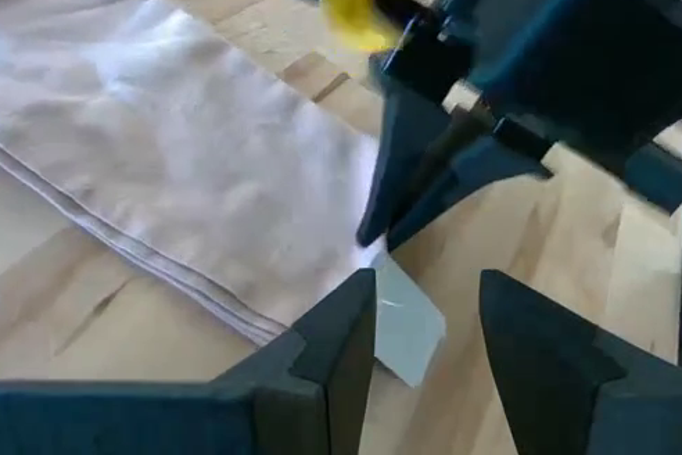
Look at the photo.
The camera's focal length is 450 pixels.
[INFO] TCP correction for the single pink napkin @ (146, 138): left: 0.12 m, up: 0.02 m
[INFO] end effector approach offset of the single pink napkin @ (146, 138): 0.10 m
